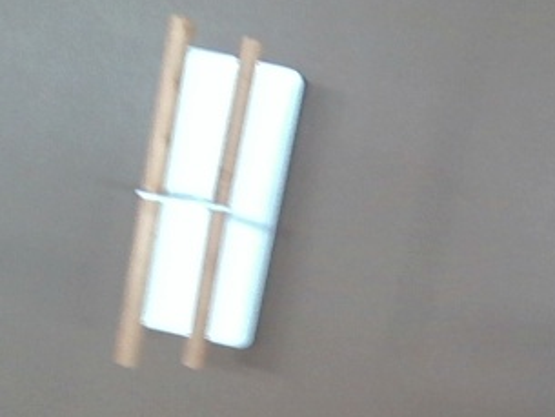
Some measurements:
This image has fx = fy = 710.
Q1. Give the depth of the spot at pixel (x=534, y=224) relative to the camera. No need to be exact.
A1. 59 cm

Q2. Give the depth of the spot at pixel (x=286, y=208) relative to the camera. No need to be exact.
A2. 62 cm

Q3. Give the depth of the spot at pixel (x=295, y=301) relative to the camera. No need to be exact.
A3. 62 cm

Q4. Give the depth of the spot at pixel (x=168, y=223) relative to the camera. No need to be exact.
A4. 58 cm

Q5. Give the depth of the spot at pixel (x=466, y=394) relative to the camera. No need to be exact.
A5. 60 cm

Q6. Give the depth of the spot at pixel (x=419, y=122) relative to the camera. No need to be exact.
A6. 60 cm

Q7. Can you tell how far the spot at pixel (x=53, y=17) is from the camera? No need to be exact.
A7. 65 cm

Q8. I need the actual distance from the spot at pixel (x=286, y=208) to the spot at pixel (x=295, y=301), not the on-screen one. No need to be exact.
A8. 8 cm

